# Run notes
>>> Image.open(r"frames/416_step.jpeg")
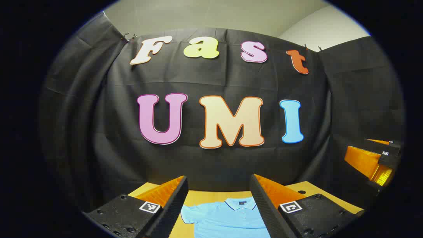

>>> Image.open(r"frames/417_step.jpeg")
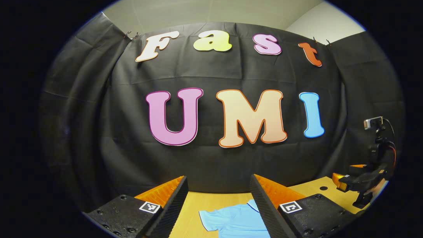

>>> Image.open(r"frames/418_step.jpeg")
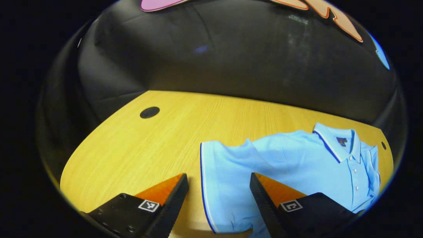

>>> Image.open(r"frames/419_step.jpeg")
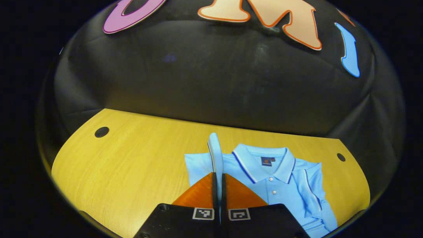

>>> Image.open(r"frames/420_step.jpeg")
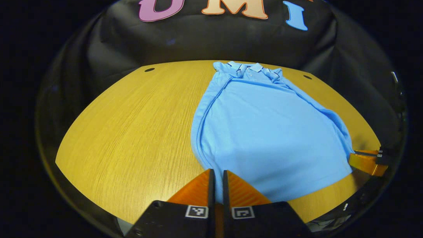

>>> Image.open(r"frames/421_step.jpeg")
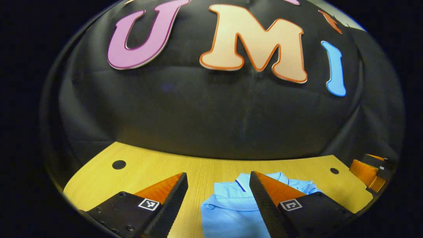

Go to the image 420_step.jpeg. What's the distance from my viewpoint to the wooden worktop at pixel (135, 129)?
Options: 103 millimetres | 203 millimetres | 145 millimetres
203 millimetres
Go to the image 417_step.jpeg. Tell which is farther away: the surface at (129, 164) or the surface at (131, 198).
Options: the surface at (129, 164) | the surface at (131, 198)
the surface at (129, 164)
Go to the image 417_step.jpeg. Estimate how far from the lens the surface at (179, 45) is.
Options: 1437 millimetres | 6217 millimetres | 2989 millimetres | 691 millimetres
691 millimetres
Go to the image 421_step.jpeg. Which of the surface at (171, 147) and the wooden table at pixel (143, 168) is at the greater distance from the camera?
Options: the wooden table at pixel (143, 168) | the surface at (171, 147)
the surface at (171, 147)
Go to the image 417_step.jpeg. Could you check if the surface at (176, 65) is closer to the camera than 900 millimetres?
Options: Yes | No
Yes
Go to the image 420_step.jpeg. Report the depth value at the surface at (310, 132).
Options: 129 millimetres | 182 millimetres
182 millimetres
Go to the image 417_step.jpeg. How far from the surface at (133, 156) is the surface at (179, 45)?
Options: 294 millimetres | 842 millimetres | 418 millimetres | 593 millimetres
842 millimetres
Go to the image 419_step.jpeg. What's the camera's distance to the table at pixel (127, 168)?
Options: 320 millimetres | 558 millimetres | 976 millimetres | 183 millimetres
183 millimetres
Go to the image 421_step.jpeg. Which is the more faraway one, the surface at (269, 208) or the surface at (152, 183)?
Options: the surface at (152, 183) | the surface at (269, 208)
the surface at (152, 183)
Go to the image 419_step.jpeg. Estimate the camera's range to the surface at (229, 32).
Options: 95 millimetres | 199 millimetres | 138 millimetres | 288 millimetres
199 millimetres
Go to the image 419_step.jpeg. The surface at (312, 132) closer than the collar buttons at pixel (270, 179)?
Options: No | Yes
No
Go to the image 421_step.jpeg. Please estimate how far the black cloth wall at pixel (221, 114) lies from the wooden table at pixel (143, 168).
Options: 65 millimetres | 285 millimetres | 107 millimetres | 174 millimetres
285 millimetres
